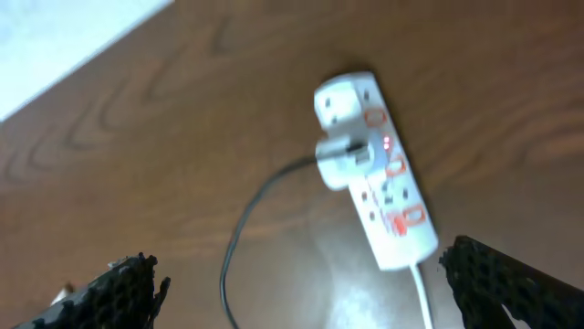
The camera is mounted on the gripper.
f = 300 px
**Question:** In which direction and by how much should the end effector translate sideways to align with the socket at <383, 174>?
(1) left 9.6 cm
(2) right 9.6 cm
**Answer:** 2

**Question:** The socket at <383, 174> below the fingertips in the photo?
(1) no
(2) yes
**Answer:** 1

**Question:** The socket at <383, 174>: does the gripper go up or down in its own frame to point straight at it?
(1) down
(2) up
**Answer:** 1

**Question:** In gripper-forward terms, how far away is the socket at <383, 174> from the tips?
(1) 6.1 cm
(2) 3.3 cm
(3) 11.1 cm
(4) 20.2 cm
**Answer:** 4

